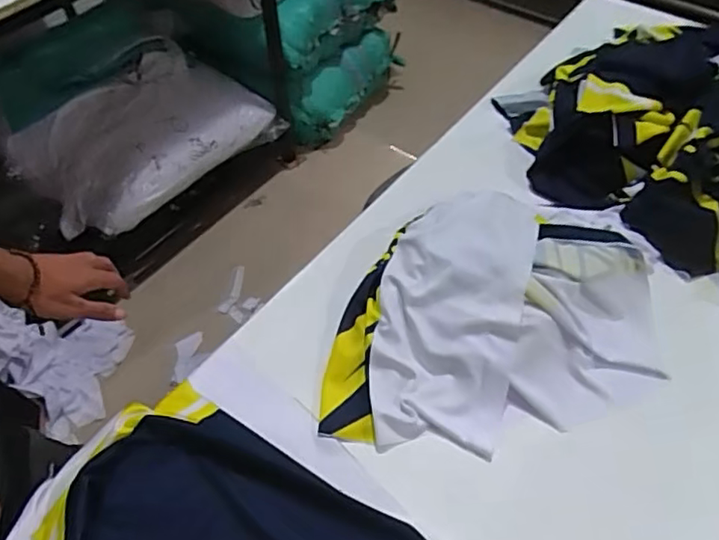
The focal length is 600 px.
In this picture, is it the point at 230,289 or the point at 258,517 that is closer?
the point at 258,517

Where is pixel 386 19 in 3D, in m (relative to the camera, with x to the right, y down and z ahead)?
(0.091, -0.830, 1.985)

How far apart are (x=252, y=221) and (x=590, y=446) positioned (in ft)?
4.985

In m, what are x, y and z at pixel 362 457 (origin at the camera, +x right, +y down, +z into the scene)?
(0.003, 0.183, 0.586)

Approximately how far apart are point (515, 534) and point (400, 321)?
237 millimetres

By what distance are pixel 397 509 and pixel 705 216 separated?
0.481m

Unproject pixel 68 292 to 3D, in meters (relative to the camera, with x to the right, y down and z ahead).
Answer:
(-0.319, 0.024, 0.655)

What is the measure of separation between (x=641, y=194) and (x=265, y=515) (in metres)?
0.563

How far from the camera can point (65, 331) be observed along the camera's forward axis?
161.4cm

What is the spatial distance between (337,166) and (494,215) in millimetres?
1372

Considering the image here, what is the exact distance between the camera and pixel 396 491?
580mm

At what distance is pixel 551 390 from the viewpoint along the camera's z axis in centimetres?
60.6

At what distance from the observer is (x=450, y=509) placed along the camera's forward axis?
58.5cm

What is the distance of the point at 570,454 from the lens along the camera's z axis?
0.589 m

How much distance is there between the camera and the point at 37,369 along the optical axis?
4.977 ft

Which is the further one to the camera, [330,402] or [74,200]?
[74,200]

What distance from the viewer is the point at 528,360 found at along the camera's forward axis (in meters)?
0.614

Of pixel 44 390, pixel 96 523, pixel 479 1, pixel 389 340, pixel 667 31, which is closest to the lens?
pixel 96 523

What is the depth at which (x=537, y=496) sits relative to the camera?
1.928ft

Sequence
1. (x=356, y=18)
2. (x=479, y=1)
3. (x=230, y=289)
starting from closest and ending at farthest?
(x=230, y=289) → (x=356, y=18) → (x=479, y=1)

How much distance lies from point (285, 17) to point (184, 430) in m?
1.561

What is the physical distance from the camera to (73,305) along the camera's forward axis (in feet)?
2.171
